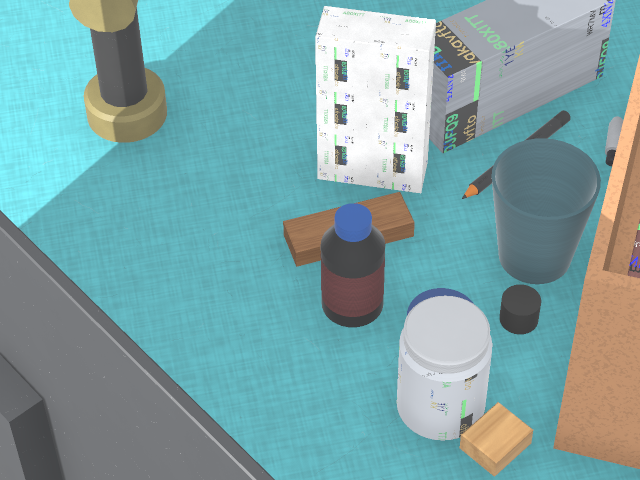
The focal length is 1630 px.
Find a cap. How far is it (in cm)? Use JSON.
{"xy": [520, 309], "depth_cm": 136.2}
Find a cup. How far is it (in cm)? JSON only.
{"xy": [542, 192], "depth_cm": 141.9}
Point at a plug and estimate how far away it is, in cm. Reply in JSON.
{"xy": [613, 139], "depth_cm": 150.1}
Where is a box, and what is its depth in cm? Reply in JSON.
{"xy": [512, 62], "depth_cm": 147.3}
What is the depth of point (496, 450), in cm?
128.0
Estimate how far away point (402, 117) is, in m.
1.409
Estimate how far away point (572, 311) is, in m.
1.394
